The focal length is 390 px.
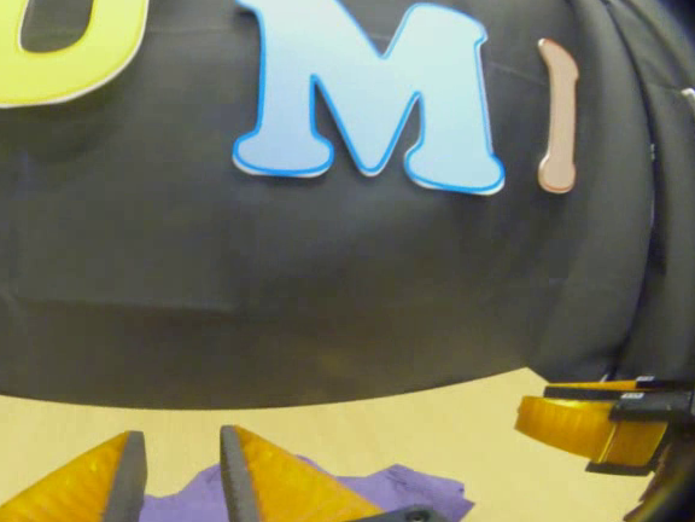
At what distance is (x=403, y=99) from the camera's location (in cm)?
50.8

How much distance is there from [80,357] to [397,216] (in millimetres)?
498

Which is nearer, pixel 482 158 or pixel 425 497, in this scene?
pixel 425 497

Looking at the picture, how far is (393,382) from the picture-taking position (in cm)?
63.2

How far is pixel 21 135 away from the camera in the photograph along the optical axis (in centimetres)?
33.5

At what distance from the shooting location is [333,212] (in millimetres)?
504

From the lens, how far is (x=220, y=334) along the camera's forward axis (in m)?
0.488

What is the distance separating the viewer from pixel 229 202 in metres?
0.455

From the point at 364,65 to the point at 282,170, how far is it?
0.707 ft

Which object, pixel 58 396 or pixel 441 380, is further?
pixel 441 380

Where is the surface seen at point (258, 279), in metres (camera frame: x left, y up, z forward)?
(0.114, -0.027, 0.487)

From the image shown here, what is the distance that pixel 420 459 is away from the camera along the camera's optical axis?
1.601 ft

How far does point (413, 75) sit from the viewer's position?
0.509 metres

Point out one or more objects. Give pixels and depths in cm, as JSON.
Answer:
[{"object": "bench", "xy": [375, 442], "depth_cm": 51.5}]

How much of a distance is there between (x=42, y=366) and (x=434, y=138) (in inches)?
26.87

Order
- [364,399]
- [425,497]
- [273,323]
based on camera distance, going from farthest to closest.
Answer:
[364,399]
[273,323]
[425,497]

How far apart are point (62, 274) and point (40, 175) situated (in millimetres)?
154

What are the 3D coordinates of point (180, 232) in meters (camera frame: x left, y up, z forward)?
(0.203, 0.040, 0.439)
